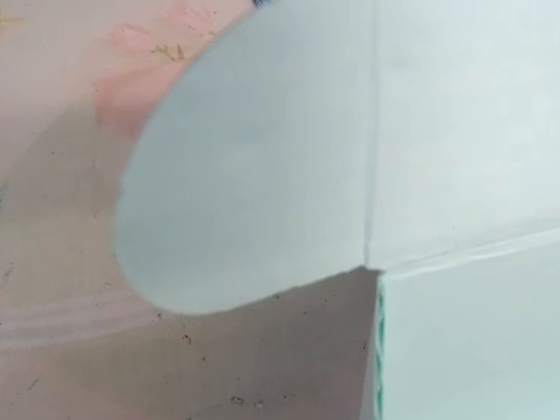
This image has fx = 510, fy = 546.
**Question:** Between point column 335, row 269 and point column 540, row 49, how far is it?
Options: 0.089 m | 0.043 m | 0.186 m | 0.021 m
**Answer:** 0.043 m

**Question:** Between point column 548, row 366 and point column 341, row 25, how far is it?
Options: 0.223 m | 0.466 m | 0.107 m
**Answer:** 0.107 m

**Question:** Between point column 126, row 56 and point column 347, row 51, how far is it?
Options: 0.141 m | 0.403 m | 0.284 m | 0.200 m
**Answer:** 0.284 m

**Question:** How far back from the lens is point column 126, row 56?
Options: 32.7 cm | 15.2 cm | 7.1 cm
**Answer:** 32.7 cm

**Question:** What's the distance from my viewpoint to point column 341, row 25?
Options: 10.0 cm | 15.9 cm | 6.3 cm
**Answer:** 6.3 cm

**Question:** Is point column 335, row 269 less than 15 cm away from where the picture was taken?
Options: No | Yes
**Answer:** Yes

